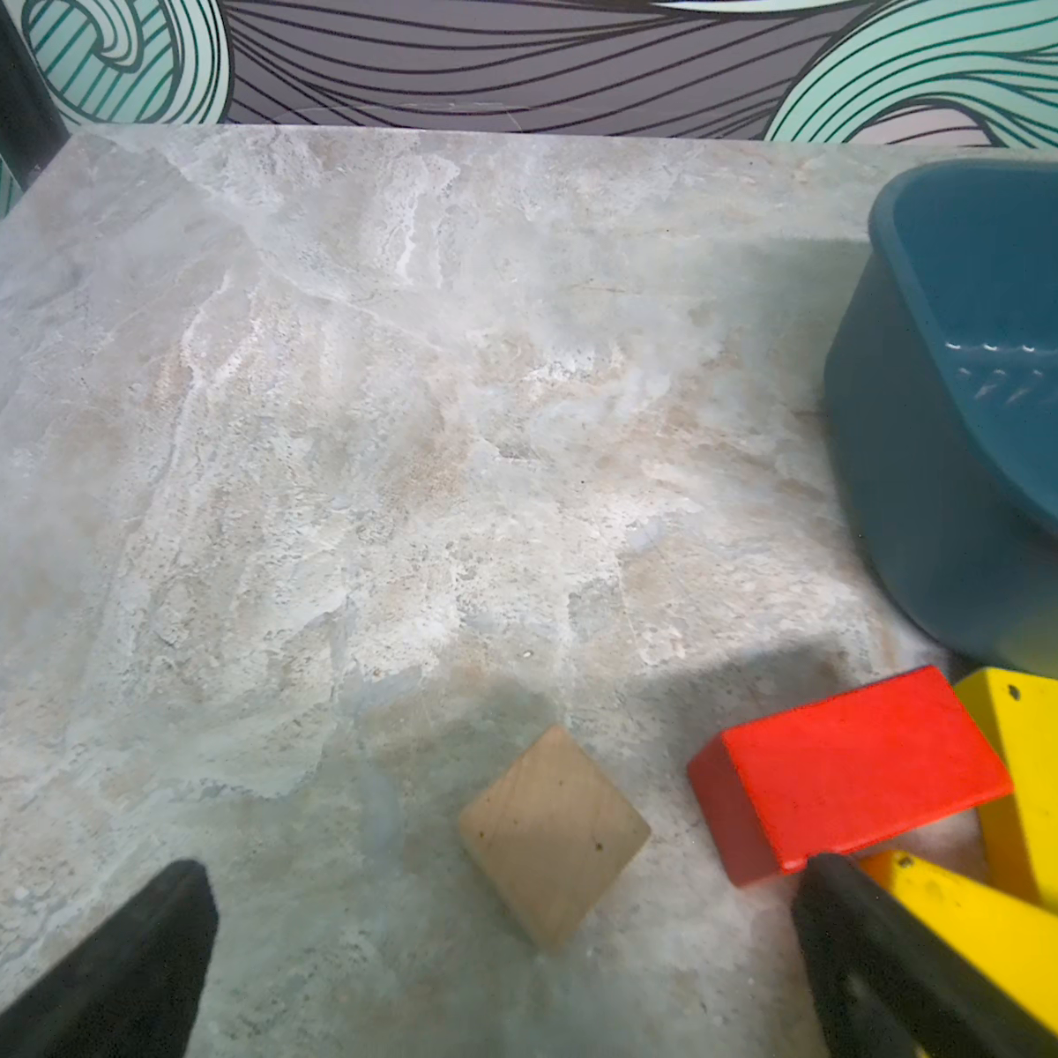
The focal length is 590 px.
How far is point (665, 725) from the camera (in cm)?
15.7
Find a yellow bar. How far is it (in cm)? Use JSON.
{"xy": [1025, 962], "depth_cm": 10.8}
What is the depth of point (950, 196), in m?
0.198
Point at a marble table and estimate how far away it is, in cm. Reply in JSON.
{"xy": [236, 441], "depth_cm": 20.6}
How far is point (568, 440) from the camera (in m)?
0.209
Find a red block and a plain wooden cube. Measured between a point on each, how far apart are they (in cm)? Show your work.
Red block: pixel (852, 768), depth ≈ 12.5 cm
Plain wooden cube: pixel (554, 834), depth ≈ 11.7 cm
Gap in the image plane ≈ 6.4 cm
Depth gap = 12.5 - 11.7 = 0.8 cm
Distance = sqrt(gap in the image plane^2 + depth gap^2) = sqrt(6.4^2 + 0.8^2) = 6.4 cm
